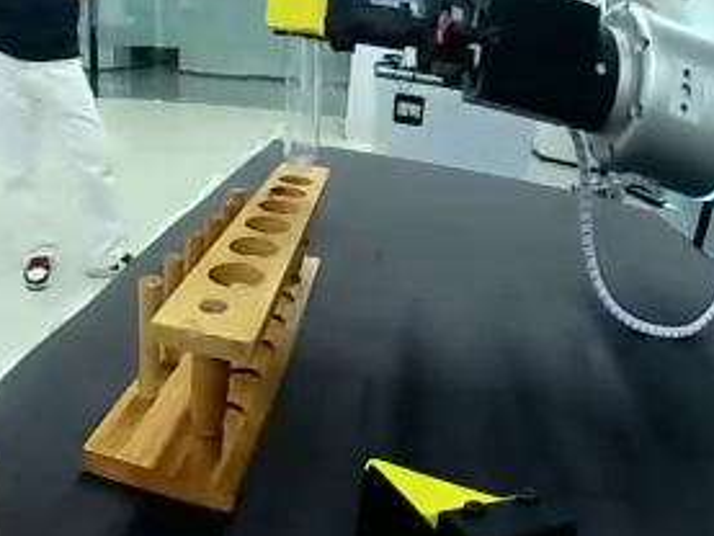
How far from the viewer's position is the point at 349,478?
0.786 feet

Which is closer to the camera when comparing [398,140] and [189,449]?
[189,449]

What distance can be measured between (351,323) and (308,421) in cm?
11.3

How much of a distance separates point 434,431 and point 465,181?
620 millimetres

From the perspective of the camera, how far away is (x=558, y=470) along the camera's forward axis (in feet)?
0.86

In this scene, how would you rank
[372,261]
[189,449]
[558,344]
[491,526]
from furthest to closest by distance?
[372,261]
[558,344]
[189,449]
[491,526]

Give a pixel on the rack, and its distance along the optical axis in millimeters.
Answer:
(212, 323), 184 millimeters

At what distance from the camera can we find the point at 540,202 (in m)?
0.80

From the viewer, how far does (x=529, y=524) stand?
0.09 meters

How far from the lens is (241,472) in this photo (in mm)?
221

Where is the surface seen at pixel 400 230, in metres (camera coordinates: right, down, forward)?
(0.047, -0.039, 0.579)

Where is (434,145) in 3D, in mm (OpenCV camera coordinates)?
(503, -745, 3312)

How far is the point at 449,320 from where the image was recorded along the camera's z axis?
402mm

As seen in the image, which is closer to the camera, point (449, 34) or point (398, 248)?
point (449, 34)

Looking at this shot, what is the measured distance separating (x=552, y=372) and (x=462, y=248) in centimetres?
22.0

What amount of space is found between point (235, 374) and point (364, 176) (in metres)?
0.55

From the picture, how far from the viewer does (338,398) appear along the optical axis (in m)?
0.30

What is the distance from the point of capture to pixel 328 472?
0.24 m
